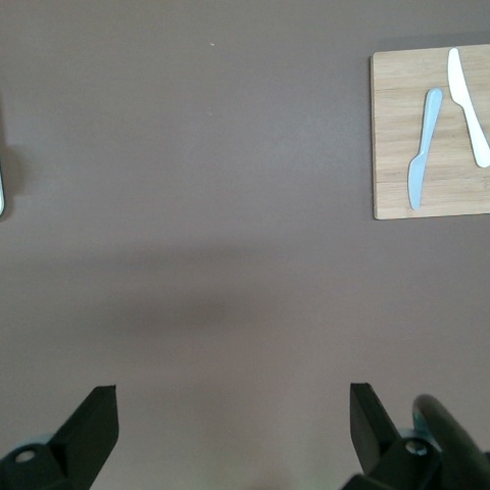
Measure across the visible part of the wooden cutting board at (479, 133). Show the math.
Real span: about 24.1 cm
Endpoints: (474, 46), (484, 213)
Apparent span = sqrt((484 - 474)^2 + (213 - 46)^2) = 167 px
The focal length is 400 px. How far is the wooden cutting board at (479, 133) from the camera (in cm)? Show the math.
Depth = focal length * real span / apparent span = 400 * 24.1 / 167 = 57.7 cm
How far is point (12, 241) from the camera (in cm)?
62.2
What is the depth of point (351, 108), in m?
0.582
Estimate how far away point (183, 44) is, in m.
0.574
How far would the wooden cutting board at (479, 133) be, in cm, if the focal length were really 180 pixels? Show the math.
Depth = focal length * real span / apparent span = 180 * 24.1 / 167 = 26.0 cm
